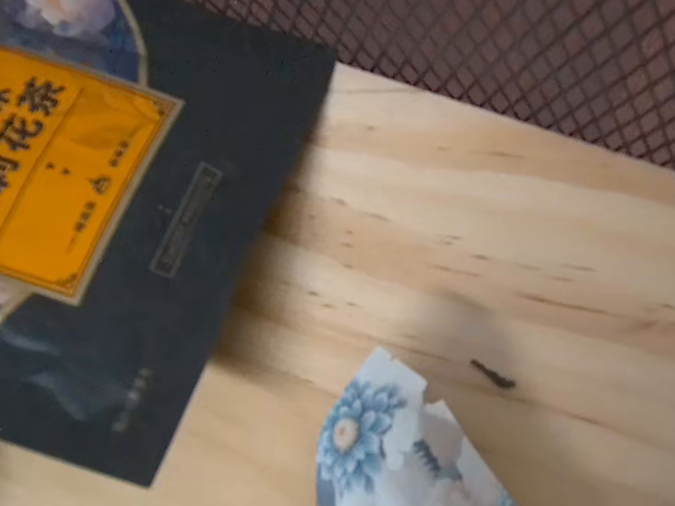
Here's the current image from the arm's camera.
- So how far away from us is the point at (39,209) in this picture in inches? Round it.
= 5
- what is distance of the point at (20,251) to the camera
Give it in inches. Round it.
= 5
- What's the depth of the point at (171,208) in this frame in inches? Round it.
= 5
